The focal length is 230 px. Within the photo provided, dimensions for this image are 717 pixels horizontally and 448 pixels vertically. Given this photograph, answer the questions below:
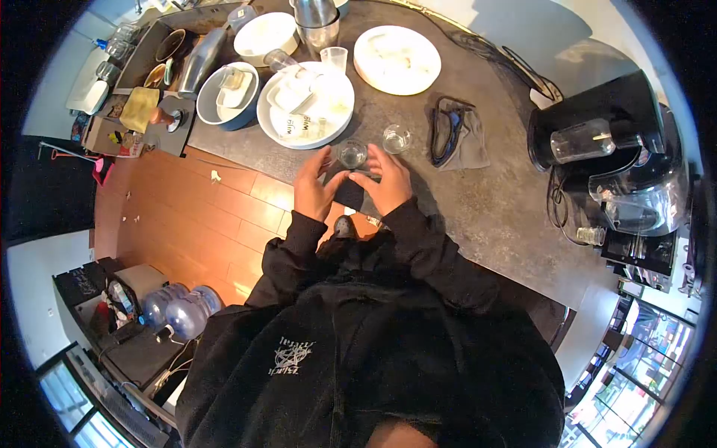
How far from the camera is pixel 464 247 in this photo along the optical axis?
0.463 m

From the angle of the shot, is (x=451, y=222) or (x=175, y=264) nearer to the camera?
(x=451, y=222)

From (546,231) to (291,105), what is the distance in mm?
685

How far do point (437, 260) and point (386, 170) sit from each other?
15.4 centimetres

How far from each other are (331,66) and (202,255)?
4.409ft

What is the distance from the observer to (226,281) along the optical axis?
1.281 metres

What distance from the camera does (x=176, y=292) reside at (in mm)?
1133

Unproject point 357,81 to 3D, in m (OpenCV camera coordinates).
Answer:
(-0.001, -0.320, 0.409)

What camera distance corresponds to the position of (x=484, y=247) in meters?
0.463

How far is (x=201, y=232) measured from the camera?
1173 mm

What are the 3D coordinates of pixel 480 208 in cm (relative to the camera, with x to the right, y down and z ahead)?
(26.8, -5.5, 45.3)

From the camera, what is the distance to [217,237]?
120.3 centimetres

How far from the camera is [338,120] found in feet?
1.287

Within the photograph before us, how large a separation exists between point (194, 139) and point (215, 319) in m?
0.411

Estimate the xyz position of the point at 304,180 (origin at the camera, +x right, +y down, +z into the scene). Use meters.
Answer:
(-0.082, -0.081, 0.337)

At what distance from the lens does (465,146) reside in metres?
0.419

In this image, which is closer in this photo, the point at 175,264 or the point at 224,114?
the point at 224,114

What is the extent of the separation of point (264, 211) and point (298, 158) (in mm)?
990

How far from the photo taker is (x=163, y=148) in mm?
407

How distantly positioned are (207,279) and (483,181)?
1.581 meters
